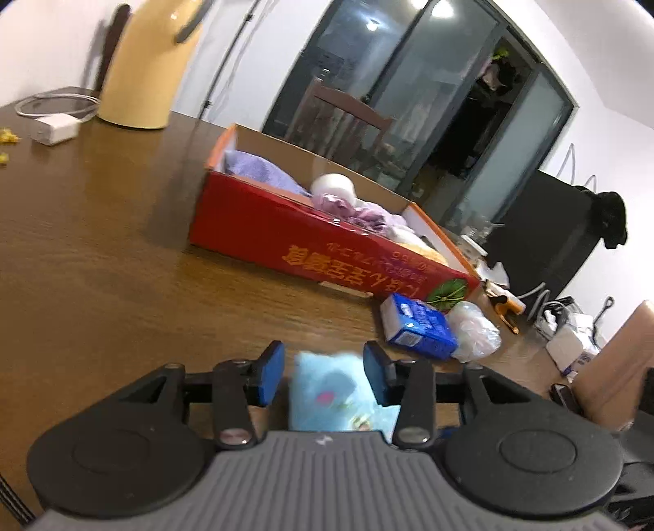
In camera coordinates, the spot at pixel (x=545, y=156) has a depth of 217.8 cm.
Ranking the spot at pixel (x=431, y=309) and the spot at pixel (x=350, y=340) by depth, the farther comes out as the spot at pixel (x=431, y=309).
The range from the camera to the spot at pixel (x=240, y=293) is 23.2 cm.
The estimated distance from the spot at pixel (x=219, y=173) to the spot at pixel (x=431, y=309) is 24.8 cm.
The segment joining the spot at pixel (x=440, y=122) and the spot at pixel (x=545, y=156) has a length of 123.5 cm.
